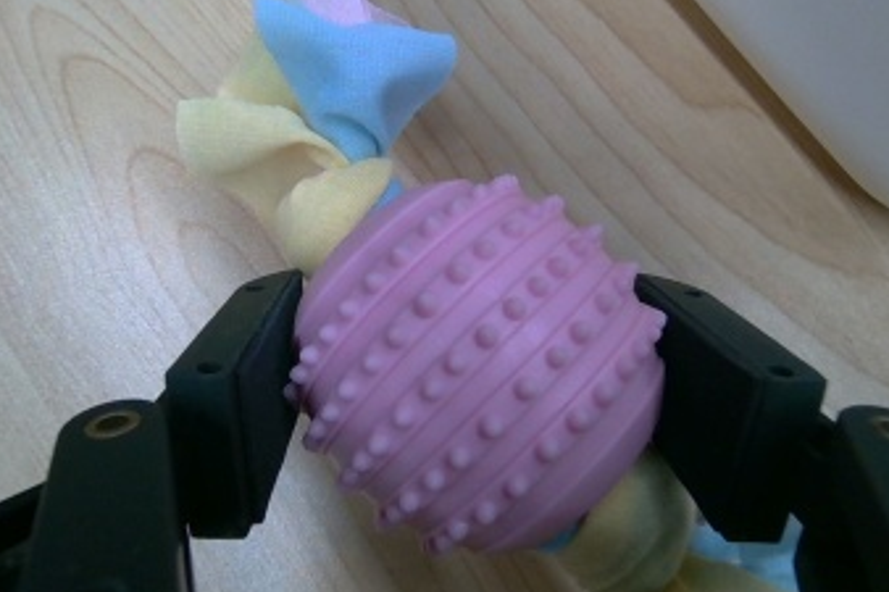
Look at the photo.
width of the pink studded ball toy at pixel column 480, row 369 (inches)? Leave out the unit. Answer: 2.0
